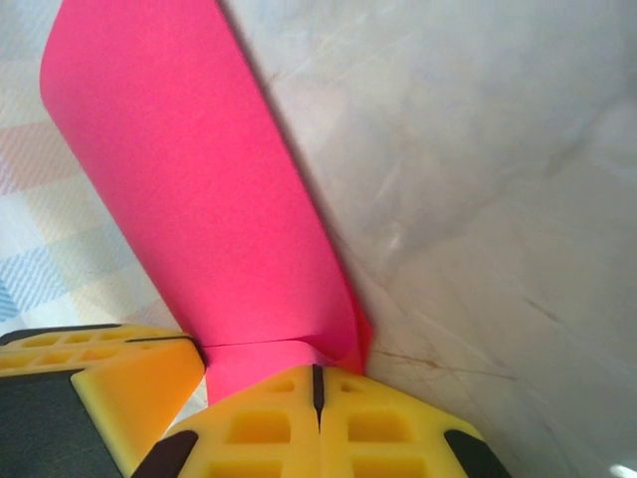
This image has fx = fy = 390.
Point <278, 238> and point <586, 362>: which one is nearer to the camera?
Point <586, 362>.

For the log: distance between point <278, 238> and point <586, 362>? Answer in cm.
5.7 cm.

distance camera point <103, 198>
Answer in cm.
14.4 cm.

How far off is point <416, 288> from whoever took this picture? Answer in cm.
6.6 cm.

